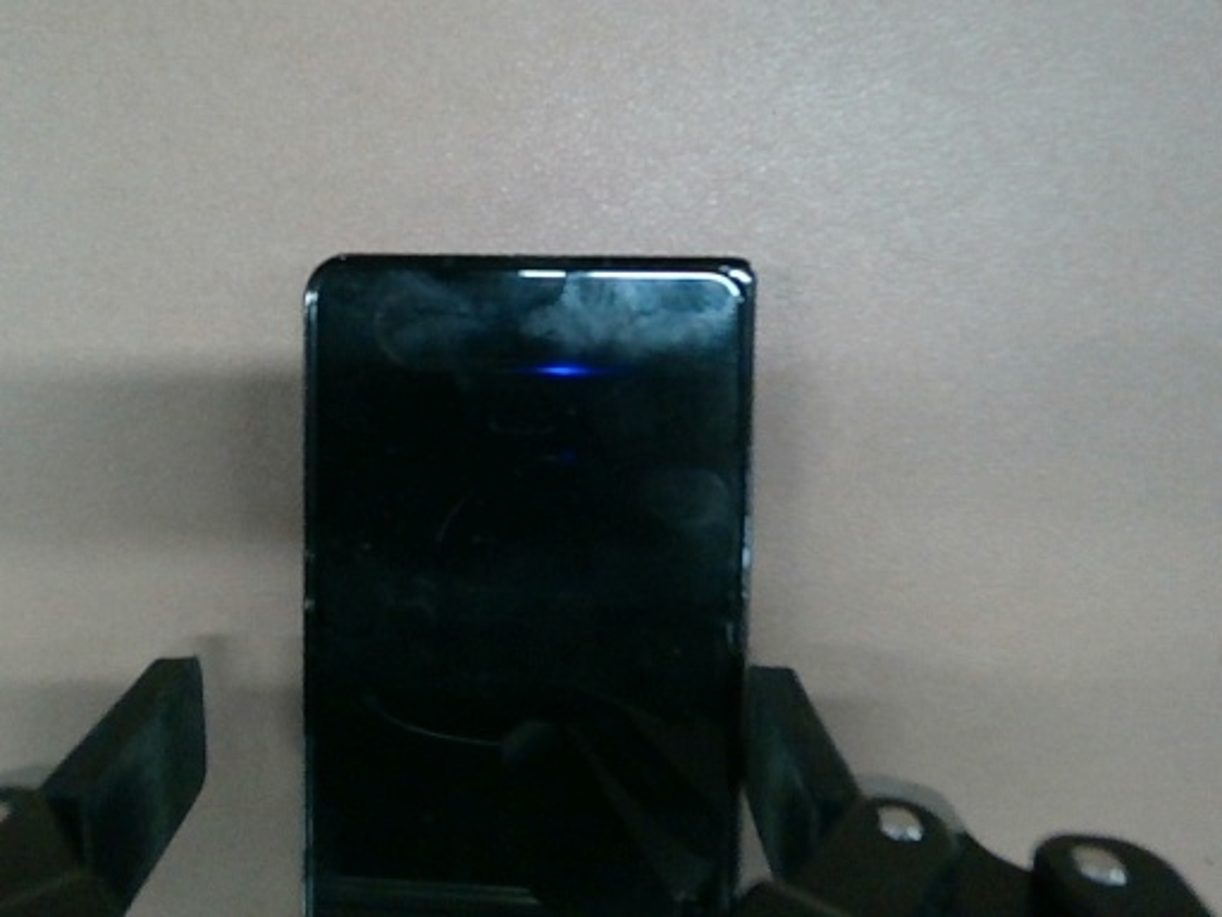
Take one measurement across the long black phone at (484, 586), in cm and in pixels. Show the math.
True size ≈ 6.7 cm
Endpoints: (304, 586), (748, 586)
Apparent size = 748 - 304 = 444 px
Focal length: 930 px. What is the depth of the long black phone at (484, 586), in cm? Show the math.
Depth = focal length × true size / apparent size = 930 × 6.7 / 444 = 14.0 cm
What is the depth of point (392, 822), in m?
0.141
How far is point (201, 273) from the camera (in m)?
0.157
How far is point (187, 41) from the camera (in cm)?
15.5
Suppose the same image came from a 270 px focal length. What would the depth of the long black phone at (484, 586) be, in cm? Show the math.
Depth = focal length × true size / apparent size = 270 × 6.7 / 444 = 4.1 cm
